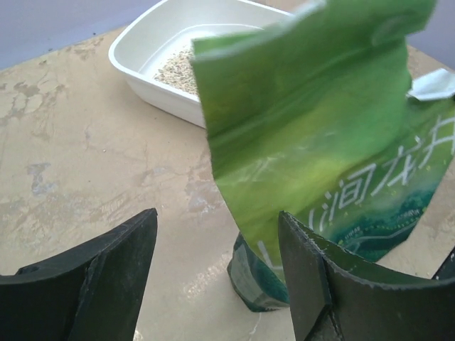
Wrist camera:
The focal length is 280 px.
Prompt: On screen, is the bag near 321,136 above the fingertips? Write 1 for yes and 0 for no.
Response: 1

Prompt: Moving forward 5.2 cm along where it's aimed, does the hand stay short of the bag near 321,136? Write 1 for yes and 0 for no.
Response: 0

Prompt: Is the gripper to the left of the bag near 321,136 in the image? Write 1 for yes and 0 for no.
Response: 1

